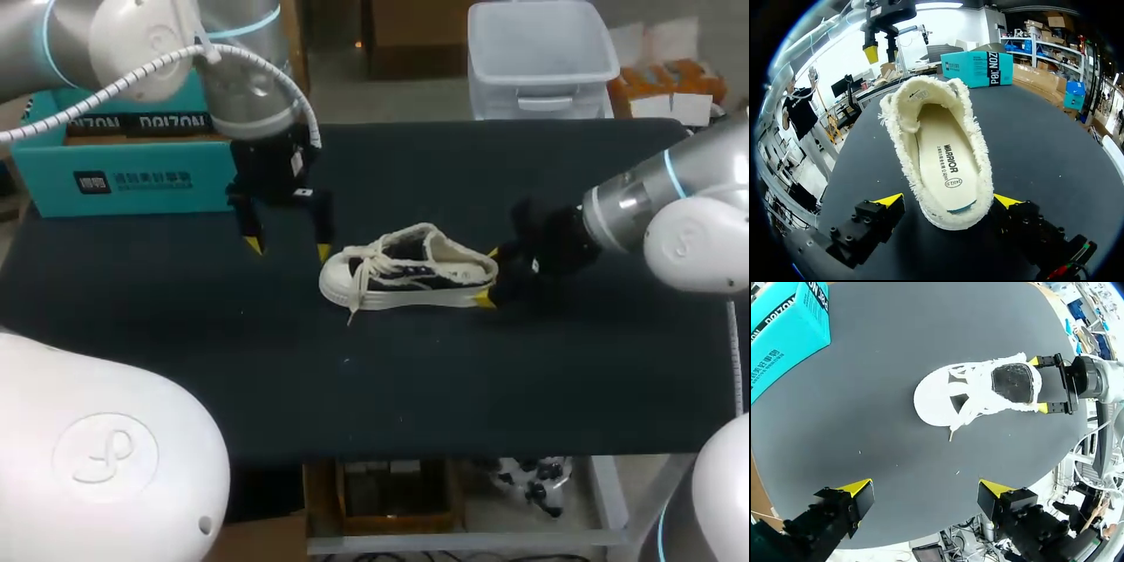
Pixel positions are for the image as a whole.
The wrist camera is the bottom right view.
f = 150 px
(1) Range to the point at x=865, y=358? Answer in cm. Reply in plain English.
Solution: The point at x=865, y=358 has a depth from the camera of 23.1 centimetres.
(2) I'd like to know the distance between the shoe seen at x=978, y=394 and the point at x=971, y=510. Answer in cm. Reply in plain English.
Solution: The direct distance between the shoe seen at x=978, y=394 and the point at x=971, y=510 works out to 25.1 centimetres.
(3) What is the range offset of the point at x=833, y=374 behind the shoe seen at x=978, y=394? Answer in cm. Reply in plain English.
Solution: Along the optical axis, the point at x=833, y=374 is offset behind the shoe seen at x=978, y=394 by 3.0 centimetres.
